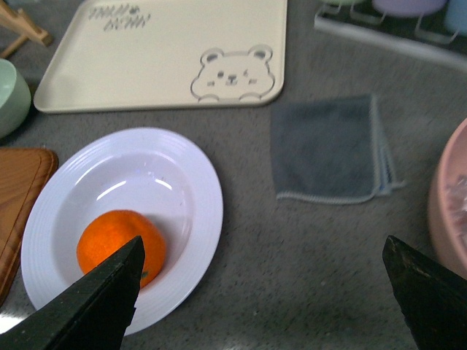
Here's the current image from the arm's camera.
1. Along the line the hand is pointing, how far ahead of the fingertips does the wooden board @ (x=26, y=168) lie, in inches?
10.1 in
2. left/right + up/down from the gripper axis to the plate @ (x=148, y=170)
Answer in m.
0.110 m left, 0.094 m down
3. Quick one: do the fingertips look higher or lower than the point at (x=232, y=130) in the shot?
lower
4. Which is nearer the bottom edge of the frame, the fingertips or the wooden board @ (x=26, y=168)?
the fingertips
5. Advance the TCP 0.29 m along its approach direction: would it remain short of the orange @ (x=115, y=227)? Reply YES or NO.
NO
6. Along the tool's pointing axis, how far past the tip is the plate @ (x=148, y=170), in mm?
225 mm
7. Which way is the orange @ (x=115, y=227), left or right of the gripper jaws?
left
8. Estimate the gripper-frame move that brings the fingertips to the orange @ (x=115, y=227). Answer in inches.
4.4 in left, 3.7 in down, 4.7 in forward
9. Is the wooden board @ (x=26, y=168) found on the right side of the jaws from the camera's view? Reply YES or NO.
NO
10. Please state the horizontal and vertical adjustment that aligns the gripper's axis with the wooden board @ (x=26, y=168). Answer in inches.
11.1 in left, 4.2 in down
